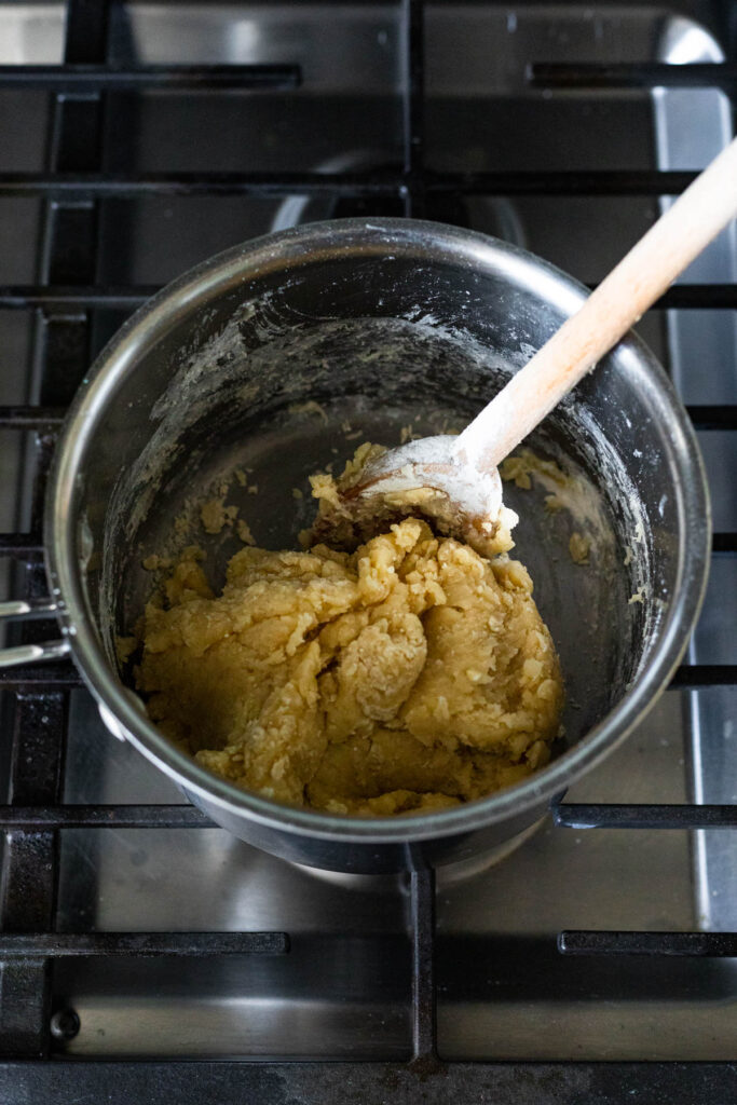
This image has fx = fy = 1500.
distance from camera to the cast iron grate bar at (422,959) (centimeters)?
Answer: 44.8
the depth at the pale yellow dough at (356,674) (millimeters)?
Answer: 475
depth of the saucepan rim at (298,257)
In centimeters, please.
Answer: 46.3
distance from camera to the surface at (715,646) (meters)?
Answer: 0.519
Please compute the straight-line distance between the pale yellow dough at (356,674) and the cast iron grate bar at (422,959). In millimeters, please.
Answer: 89
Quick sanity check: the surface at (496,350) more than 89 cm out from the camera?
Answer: nope
